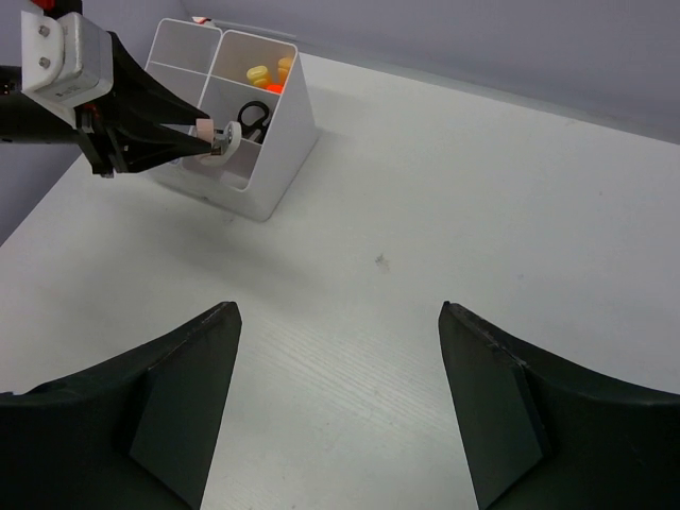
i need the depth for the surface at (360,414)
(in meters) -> 0.388 meters.
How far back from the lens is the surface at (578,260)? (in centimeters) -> 41.3 centimeters.
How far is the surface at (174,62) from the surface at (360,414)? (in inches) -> 18.2 inches.
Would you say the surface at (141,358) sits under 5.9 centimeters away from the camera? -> No.
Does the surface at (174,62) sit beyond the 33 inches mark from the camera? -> No.
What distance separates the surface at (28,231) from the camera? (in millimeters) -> 564 millimeters.
